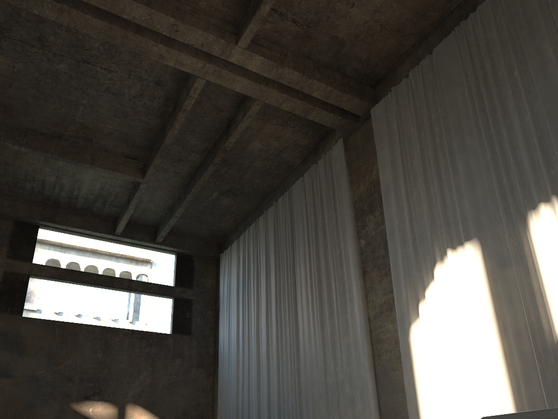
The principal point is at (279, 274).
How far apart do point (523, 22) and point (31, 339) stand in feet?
47.8

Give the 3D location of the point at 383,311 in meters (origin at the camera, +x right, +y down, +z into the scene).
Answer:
(2.14, 0.75, 9.80)

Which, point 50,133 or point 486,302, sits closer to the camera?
point 486,302

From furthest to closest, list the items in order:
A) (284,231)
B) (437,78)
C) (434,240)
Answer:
(284,231)
(437,78)
(434,240)

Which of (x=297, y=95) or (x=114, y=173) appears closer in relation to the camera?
(x=297, y=95)

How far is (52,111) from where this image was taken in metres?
11.8

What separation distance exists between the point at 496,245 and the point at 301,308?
571cm

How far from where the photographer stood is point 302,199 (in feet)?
43.4

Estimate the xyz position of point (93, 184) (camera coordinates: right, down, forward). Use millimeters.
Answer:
(-5696, -2774, 14744)

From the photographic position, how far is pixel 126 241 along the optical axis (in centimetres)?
1670

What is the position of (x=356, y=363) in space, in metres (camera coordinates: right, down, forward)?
(1.61, 1.85, 9.97)

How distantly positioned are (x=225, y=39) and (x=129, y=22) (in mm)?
1860

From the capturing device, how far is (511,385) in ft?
22.6

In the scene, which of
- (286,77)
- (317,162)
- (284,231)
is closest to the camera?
(286,77)

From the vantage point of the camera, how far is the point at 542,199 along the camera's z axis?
696 centimetres

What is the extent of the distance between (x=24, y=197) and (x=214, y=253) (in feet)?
21.8

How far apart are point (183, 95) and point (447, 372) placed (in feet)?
27.1

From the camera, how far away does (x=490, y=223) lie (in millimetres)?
7682

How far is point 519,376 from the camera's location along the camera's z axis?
22.3 feet

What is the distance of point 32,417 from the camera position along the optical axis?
13751 millimetres

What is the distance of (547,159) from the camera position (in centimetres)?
702

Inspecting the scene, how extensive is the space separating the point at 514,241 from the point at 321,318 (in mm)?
5104

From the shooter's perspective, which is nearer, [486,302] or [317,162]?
[486,302]
